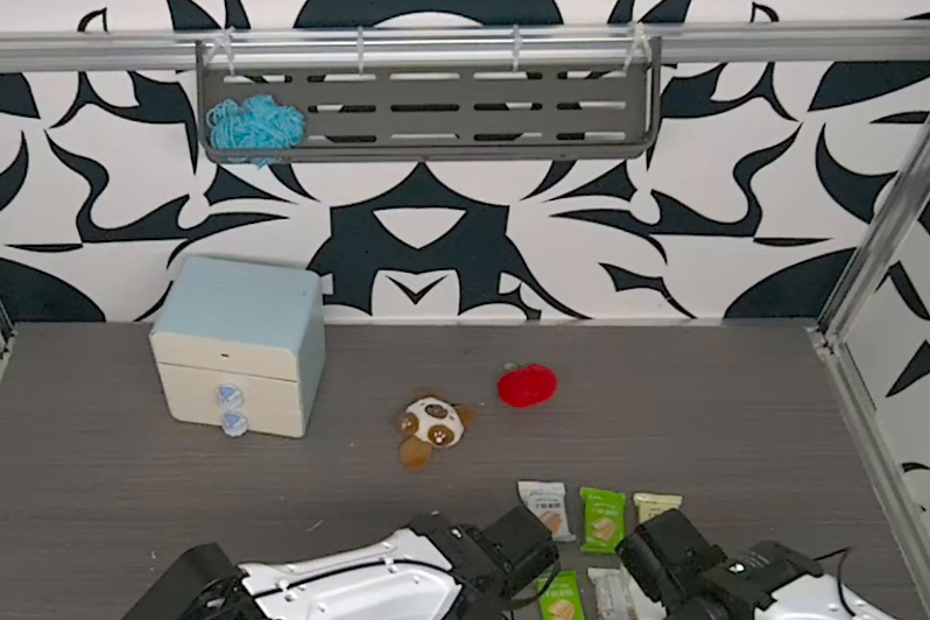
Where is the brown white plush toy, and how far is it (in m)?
(431, 421), 1.082 m
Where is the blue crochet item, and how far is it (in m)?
(260, 126), 0.921 m
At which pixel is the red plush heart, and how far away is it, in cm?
(532, 386), 113.7 cm
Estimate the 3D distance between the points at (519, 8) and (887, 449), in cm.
73.5
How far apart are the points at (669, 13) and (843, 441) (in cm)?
56.9
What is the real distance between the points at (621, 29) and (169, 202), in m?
0.566
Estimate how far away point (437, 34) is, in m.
0.928
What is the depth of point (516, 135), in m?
1.046
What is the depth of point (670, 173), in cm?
108.9
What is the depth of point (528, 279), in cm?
121.6
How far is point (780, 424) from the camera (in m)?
1.129
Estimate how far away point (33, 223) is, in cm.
113.3
